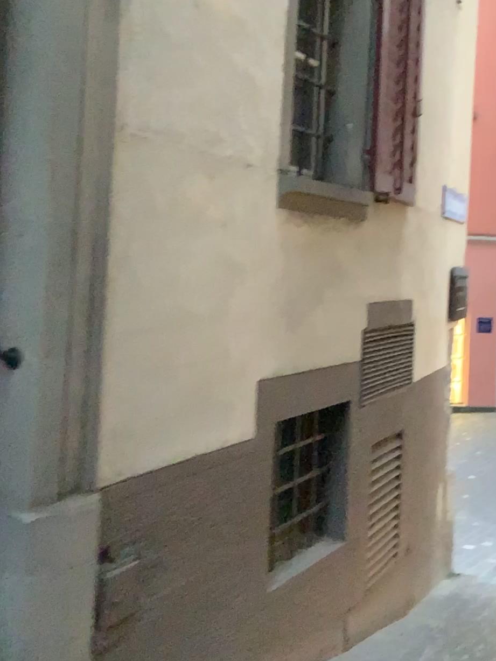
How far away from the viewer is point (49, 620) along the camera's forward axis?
2.53 m

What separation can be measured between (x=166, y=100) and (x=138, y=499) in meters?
1.31

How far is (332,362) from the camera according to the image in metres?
4.11

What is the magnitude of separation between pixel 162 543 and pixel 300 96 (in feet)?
6.57

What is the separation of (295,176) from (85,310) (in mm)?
1431

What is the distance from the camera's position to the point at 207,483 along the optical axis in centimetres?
323

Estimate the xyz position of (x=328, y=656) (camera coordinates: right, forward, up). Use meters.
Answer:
(0.40, 4.38, -1.59)

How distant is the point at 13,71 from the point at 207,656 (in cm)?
222

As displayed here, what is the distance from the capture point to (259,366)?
138 inches

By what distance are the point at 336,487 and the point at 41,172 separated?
2491mm

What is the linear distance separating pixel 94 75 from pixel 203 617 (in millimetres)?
1989

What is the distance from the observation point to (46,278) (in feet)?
7.86

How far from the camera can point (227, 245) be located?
3207 mm

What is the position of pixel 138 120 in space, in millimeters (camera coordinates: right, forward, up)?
(-347, 2691, 665)

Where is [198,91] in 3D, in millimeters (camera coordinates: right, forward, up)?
(-172, 2952, 832)

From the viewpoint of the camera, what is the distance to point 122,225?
8.78 ft

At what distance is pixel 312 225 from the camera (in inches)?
151

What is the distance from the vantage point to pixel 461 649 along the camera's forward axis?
190 inches
